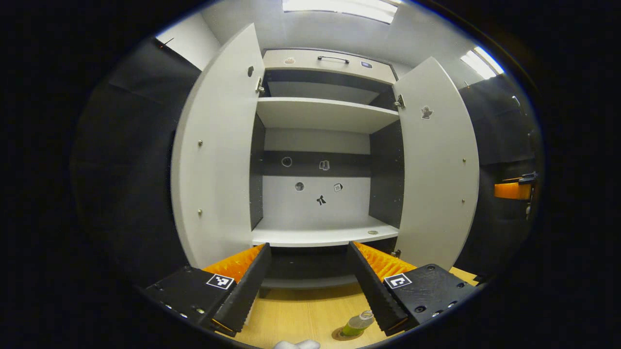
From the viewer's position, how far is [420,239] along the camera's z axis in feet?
1.063

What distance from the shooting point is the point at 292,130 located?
61.3cm

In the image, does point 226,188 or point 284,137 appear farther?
point 284,137

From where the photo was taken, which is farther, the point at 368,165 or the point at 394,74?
the point at 368,165

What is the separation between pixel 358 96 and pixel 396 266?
667mm

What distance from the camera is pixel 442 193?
0.888 feet

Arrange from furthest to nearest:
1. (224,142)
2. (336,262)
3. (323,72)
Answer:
(336,262)
(323,72)
(224,142)

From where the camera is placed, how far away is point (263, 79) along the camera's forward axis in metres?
0.374

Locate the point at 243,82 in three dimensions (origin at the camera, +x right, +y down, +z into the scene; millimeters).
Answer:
(-142, -219, 236)

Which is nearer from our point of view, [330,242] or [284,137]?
[330,242]

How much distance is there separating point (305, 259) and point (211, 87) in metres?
0.700

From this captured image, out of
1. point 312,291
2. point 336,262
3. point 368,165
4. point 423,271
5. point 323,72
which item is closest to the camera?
point 423,271

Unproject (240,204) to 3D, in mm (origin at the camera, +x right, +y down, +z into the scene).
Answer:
(-155, 65, 302)

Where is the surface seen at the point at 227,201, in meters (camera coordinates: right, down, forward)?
(-0.150, 0.047, 0.242)

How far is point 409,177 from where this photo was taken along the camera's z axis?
40.5 centimetres

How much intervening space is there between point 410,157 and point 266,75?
0.535 metres

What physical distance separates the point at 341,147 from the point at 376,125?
0.606 feet

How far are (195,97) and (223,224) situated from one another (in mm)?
218

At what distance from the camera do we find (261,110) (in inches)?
16.20

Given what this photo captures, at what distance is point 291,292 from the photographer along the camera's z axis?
45.5cm

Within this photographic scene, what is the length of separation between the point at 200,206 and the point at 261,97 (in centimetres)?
34.9

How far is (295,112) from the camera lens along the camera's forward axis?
442 mm

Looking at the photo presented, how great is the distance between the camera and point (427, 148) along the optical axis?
32.5 cm
